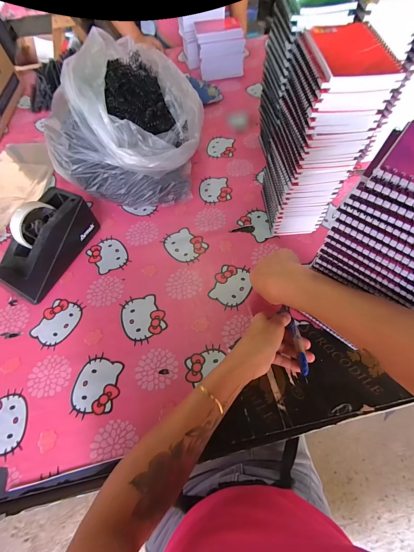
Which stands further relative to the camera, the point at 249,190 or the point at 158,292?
the point at 249,190

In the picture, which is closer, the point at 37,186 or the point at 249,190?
the point at 249,190

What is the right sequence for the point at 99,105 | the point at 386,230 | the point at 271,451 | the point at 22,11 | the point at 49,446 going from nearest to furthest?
the point at 386,230 → the point at 49,446 → the point at 99,105 → the point at 271,451 → the point at 22,11

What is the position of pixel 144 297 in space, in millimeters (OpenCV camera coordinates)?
(-116, 39, 469)

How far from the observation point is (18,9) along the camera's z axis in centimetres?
151.1

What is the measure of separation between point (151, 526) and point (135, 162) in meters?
0.51

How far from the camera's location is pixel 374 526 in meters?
0.99

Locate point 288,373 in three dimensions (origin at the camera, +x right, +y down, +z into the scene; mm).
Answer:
(128, 153, 398)

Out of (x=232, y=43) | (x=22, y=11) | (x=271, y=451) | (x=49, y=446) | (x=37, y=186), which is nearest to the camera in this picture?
(x=49, y=446)

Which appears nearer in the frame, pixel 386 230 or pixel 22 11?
pixel 386 230

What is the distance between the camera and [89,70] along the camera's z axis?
0.45 m

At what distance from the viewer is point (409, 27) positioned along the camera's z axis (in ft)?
1.27

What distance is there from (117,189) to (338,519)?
1428 mm

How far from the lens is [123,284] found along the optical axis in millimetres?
484

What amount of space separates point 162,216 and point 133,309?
0.22 metres

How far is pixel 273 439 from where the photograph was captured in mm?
362

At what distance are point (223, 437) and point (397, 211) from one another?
349 millimetres

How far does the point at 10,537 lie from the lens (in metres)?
0.99

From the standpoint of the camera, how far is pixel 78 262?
512 millimetres

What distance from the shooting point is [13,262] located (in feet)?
1.40

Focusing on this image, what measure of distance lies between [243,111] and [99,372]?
771mm

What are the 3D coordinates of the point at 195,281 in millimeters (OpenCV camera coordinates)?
(-21, 10, 479)

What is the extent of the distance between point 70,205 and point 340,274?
18.20 inches
